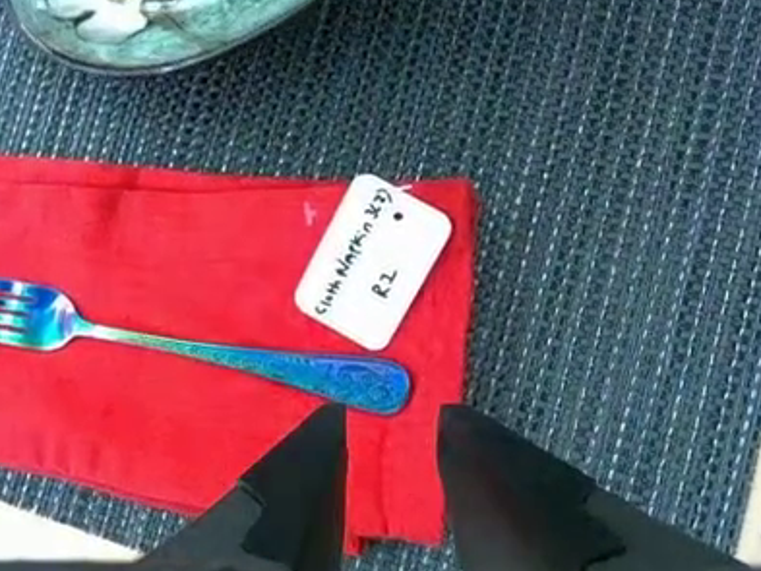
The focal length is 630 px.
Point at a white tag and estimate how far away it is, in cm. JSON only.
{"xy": [390, 231], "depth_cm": 20.2}
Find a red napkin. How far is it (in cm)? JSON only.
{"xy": [173, 248], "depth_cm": 22.3}
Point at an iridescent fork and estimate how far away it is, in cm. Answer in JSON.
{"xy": [18, 314], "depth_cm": 23.1}
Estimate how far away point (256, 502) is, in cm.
6.9
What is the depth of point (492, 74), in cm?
22.3
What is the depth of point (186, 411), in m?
0.217
